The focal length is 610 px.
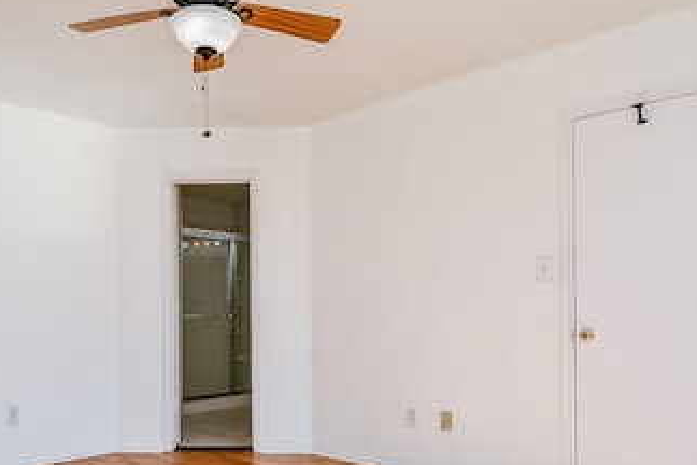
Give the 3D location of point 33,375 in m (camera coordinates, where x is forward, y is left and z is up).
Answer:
(3.93, 2.22, -1.00)

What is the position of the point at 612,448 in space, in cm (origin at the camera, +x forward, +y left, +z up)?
(327, -134, -114)

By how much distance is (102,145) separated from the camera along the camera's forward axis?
4.54 m

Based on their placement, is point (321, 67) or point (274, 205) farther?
point (274, 205)

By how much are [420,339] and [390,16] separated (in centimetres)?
198

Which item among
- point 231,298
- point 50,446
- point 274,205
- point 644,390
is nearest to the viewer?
point 644,390

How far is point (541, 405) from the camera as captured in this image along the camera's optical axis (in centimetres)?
352

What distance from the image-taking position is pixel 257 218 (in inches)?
183

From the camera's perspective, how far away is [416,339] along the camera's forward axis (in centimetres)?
408

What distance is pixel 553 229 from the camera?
3613 mm

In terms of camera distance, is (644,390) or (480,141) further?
(480,141)

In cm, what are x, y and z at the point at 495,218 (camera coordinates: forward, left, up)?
(384, -85, 6)

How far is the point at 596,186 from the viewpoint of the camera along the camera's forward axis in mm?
3493

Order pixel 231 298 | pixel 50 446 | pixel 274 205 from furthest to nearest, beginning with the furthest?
pixel 231 298 > pixel 274 205 > pixel 50 446

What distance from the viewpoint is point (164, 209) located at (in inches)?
179

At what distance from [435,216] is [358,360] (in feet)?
3.76

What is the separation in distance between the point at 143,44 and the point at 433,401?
2.73 meters

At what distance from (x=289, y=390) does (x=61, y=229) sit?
207 cm

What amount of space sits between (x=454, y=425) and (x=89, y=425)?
2.62m

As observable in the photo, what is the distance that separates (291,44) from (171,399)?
106 inches

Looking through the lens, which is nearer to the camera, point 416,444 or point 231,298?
point 416,444

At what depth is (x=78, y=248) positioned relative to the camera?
4.30 meters

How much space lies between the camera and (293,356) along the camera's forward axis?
15.0ft
